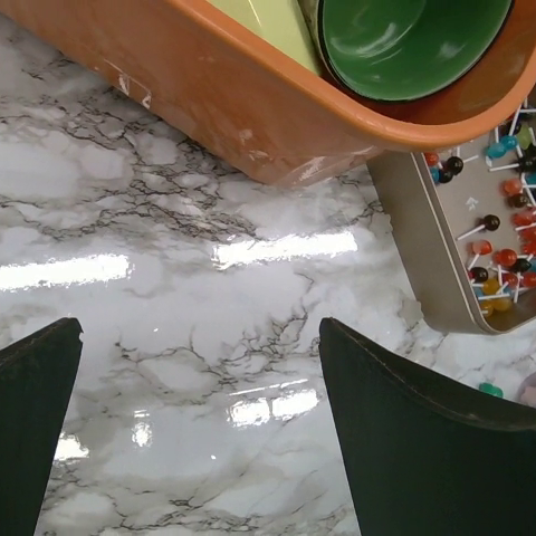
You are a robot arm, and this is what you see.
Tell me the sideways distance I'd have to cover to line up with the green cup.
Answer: I need to move sideways to line up with the green cup, and the move is 14.4 cm right.
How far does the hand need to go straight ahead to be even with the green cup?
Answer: The gripper's remaining advance to be level with the green cup is 25.4 cm.
